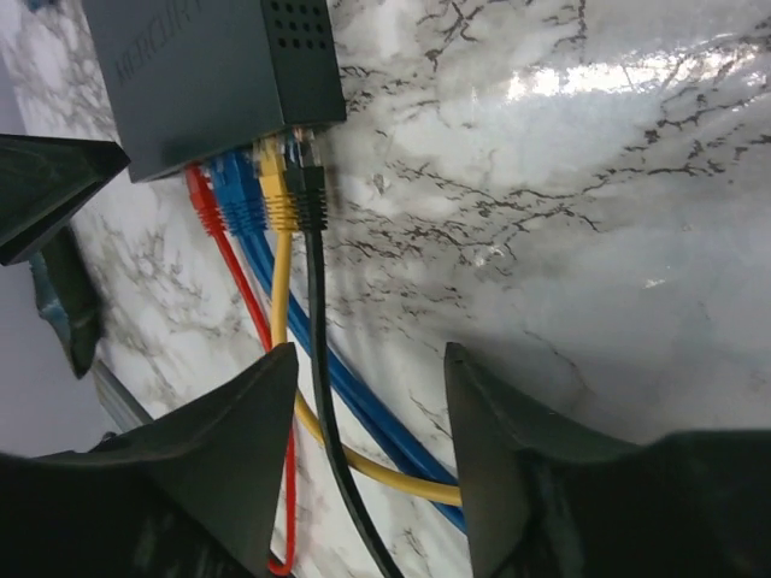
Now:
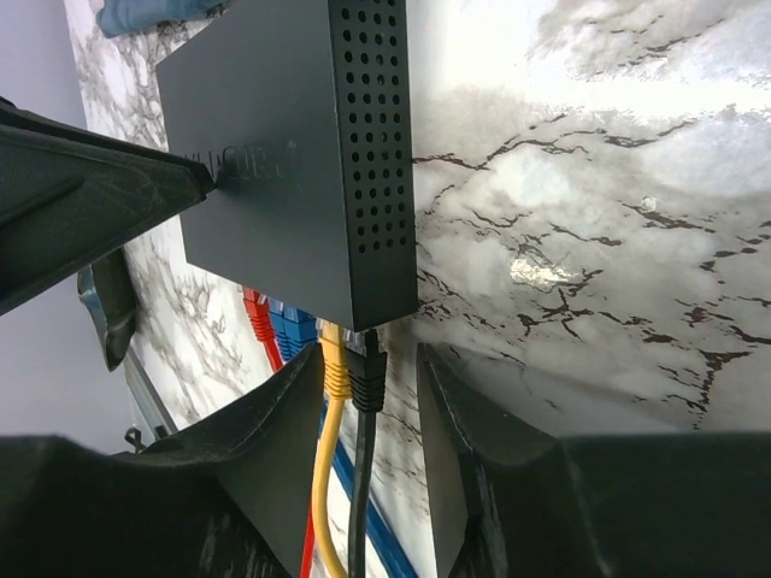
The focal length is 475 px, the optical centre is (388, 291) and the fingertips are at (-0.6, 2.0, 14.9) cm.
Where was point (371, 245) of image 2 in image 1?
[291, 41]
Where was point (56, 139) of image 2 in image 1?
out of view
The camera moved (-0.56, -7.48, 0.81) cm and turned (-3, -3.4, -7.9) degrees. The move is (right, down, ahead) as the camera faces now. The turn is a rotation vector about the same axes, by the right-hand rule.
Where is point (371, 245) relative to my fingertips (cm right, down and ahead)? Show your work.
Match in image 1: (291, 41)
Lens distortion: small
With the camera's turn undone = (291, 41) rotated by (3, 3.4, 7.9) degrees = (355, 1)
Shift in y = 1 - 245 = -244 px
Pixels from centre = 1 - 291 = -290 px
Depth = (focal length * move down - pixels from centre * move ahead) / shift = (475 * (-7.48) - (-290) * 0.81) / (-244) = (-3553 - (-234.9)) / (-244) = -3318.1 / (-244) = 13.6 cm
Right of the camera = (x - centre x) * depth / focal length = (371 - 388) * 13.6 / 475 = -0.5 cm
Down from the camera = (y - centre y) * depth / focal length = (245 - 291) * 13.6 / 475 = -1.3 cm
From the fingertips = (right, down, depth) - fingertips = (-0.5, -1.3, 13.6) - (-0.6, 2.0, 14.9) = (0.1, -3.3, -1.3) cm
Between the fingers? no
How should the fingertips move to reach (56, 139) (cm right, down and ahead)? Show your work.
Match in image 1: out of view, so can't triangulate
Depth by eye ≈ 14.6 cm
Right of the camera ≈ -10.4 cm
Down from the camera ≈ -4.8 cm
From the fingertips = (right, down, depth) - fingertips = (-10.4, -4.8, 14.6) - (-0.6, 2.0, 14.9) = (-9.8, -6.8, -0.3) cm
Between the fingers? no
